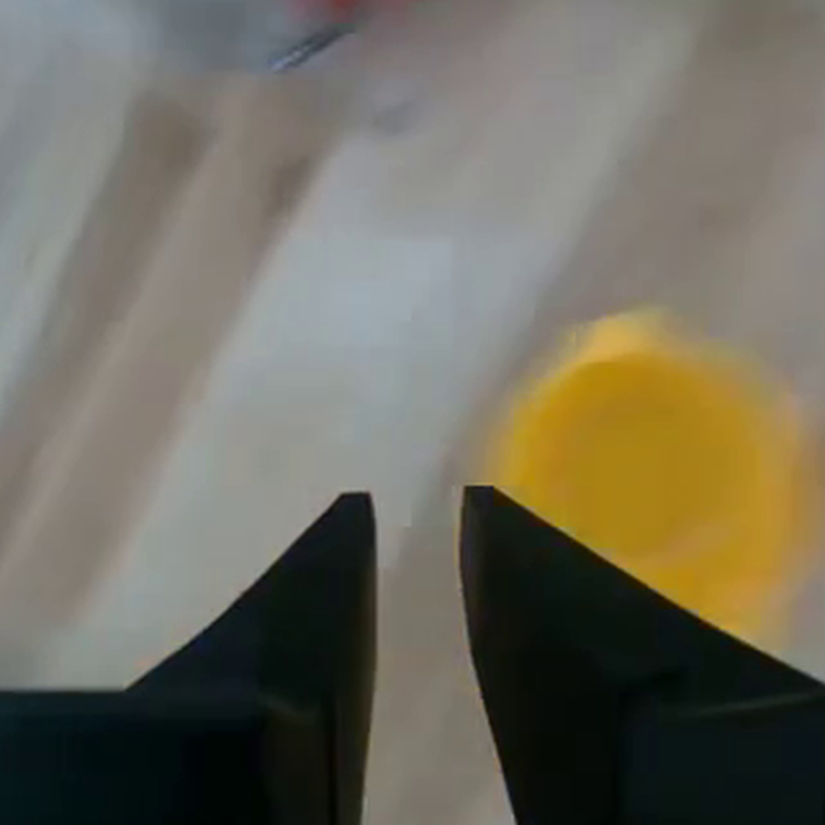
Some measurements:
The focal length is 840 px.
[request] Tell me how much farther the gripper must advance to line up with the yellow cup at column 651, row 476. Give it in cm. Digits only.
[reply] 12.2
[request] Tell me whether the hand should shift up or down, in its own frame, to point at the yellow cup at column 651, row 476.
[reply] down
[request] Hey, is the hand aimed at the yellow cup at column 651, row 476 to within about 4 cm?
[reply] no
